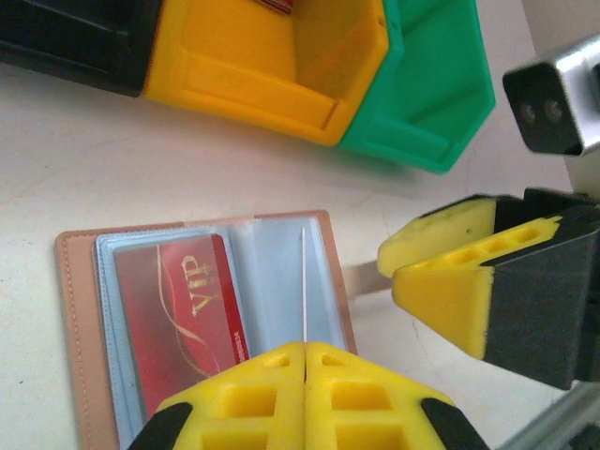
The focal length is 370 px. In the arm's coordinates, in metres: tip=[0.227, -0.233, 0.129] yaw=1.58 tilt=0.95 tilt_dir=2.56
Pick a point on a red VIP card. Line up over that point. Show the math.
Red VIP card: at (183, 319)
Going straight down, the gripper lands at: (174, 351)
Error right in the image ~ 0.002 m
Error up in the image ~ 0.015 m
Image right, in the arm's axes = (cos(yaw), sin(yaw)) = (cos(1.58), sin(1.58)) = (-0.009, 1.000)
Image up, in the arm's axes = (-sin(yaw), cos(yaw)) = (-1.000, -0.009)
Move = error right * image right + error up * image up = 0.002 * (-0.009, 1.000) + 0.015 * (-1.000, -0.009) = (-0.015, 0.002) m
New position = tip + move = (0.227, -0.233) + (-0.015, 0.002) = (0.212, -0.231) m
Distance to move = sqrt((-0.015)**2 + 0.002**2) = 0.015 m
Lined up before moving (within 0.02 m)? 0.015 < 0.02, so yes
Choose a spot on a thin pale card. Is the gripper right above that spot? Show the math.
Thin pale card: at (305, 281)
Going straight down, the gripper lands at: (174, 351)
Error right in the image ~ 0.075 m
Error up in the image ~ 0.038 m
Image right, in the arm's axes = (cos(yaw), sin(yaw)) = (cos(1.58), sin(1.58)) = (-0.009, 1.000)
Image up, in the arm's axes = (-sin(yaw), cos(yaw)) = (-1.000, -0.009)
Move = error right * image right + error up * image up = 0.075 * (-0.009, 1.000) + 0.038 * (-1.000, -0.009) = (-0.039, 0.075) m
New position = tip + move = (0.227, -0.233) + (-0.039, 0.075) = (0.188, -0.158) m
Distance to move = sqrt((-0.039)**2 + 0.075**2) = 0.085 m
Lined up (within 0.02 m)? 0.085 >= 0.02, so no
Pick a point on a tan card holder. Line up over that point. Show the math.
Tan card holder: at (75, 309)
Going straight down, the gripper lands at: (174, 351)
Error right in the image ~ -0.043 m
Error up in the image ~ 0.018 m
Image right, in the arm's axes = (cos(yaw), sin(yaw)) = (cos(1.58), sin(1.58)) = (-0.009, 1.000)
Image up, in the arm's axes = (-sin(yaw), cos(yaw)) = (-1.000, -0.009)
Move = error right * image right + error up * image up = -0.043 * (-0.009, 1.000) + 0.018 * (-1.000, -0.009) = (-0.018, -0.043) m
New position = tip + move = (0.227, -0.233) + (-0.018, -0.043) = (0.209, -0.276) m
Distance to move = sqrt((-0.018)**2 + (-0.043)**2) = 0.047 m
Lined up before moving (within 0.02 m)? 0.047 >= 0.02, so no
